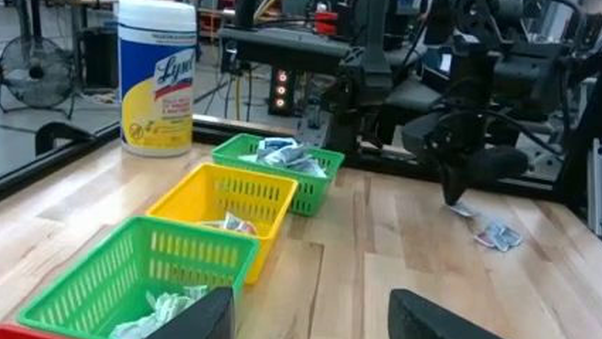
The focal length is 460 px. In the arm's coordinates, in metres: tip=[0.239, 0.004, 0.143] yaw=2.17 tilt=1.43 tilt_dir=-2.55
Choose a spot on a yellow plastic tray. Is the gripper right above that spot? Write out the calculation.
Yellow plastic tray: at (220, 189)
Going straight down, the gripper lands: below the image
Error right in the image ≈ -0.061 m
Error up in the image ≈ 0.406 m
Image right, in the arm's axes = (cos(yaw), sin(yaw)) = (cos(2.17), sin(2.17)) = (-0.564, 0.826)
Image up, in the arm's axes = (-sin(yaw), cos(yaw)) = (-0.826, -0.564)
Move = error right × image right + error up × image up = -0.061 × (-0.564, 0.826) + 0.406 × (-0.826, -0.564) = (-0.301, -0.279) m
New position = tip + move = (0.239, 0.004) + (-0.301, -0.279) = (-0.062, -0.275) m
Length of the move = √((-0.301)² + (-0.279)²) = 0.410 m
Lined up (within 0.02 m)? 0.410 ≥ 0.02, so no
